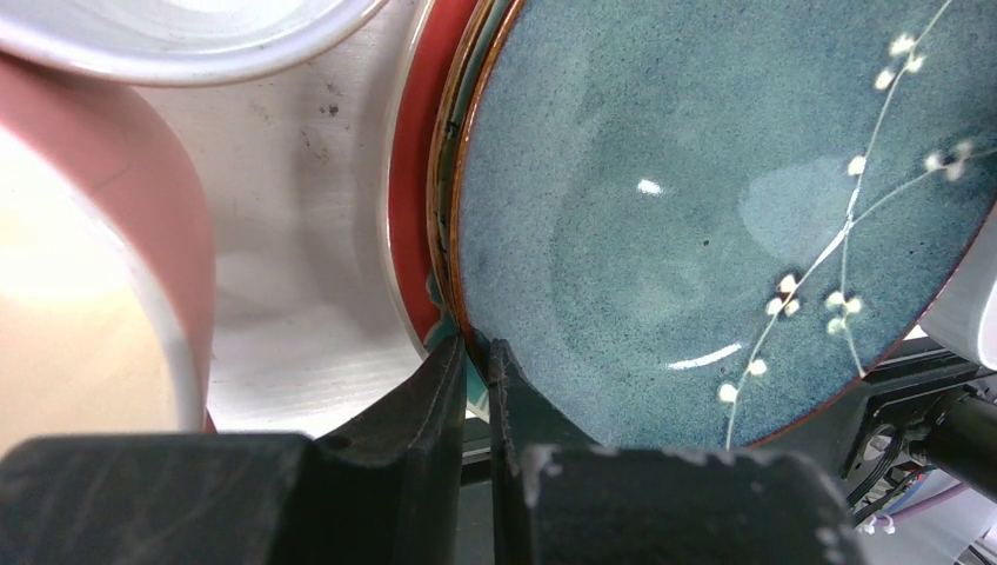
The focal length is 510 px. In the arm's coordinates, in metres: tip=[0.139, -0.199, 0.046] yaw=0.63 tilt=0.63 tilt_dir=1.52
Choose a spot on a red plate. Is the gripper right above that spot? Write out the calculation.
Red plate: at (413, 177)
Going straight down, the gripper lands at: (437, 296)
Gap right in the image ≈ -0.015 m
Gap up in the image ≈ 0.049 m
Image right, in the arm's axes = (cos(yaw), sin(yaw)) = (cos(0.63), sin(0.63)) = (0.808, 0.589)
Image up, in the arm's axes = (-sin(yaw), cos(yaw)) = (-0.589, 0.808)
Move = gap right × image right + gap up × image up = -0.015 × (0.808, 0.589) + 0.049 × (-0.589, 0.808) = (-0.041, 0.031) m
New position = tip + move = (0.139, -0.199) + (-0.041, 0.031) = (0.098, -0.168) m
Length of the move = √((-0.041)² + 0.031²) = 0.051 m
Lined up (within 0.02 m)? 0.051 ≥ 0.02, so no
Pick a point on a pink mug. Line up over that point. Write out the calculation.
Pink mug: at (129, 225)
Going straight down, the gripper lands at: (437, 296)
Gap right in the image ≈ -0.062 m
Gap up in the image ≈ 0.060 m
Image right, in the arm's axes = (cos(yaw), sin(yaw)) = (cos(0.63), sin(0.63)) = (0.808, 0.589)
Image up, in the arm's axes = (-sin(yaw), cos(yaw)) = (-0.589, 0.808)
Move = gap right × image right + gap up × image up = -0.062 × (0.808, 0.589) + 0.060 × (-0.589, 0.808) = (-0.085, 0.012) m
New position = tip + move = (0.139, -0.199) + (-0.085, 0.012) = (0.054, -0.187) m
Length of the move = √((-0.085)² + 0.012²) = 0.086 m
Lined up before moving (within 0.02 m)? 0.086 ≥ 0.02, so no
